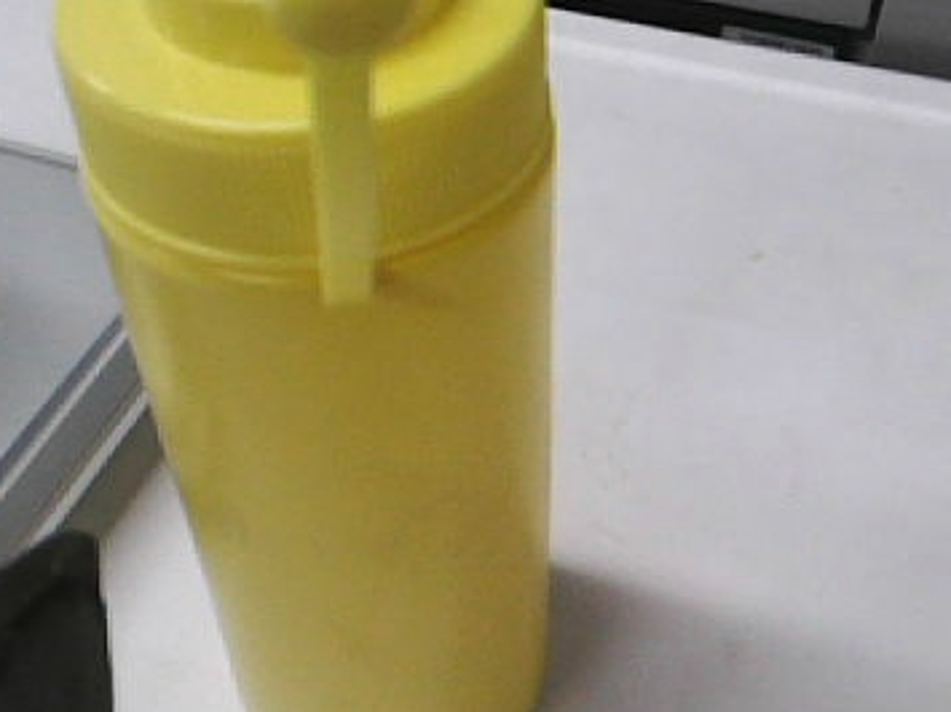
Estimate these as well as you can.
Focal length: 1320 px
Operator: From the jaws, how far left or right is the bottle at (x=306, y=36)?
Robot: 0.7 in to the left
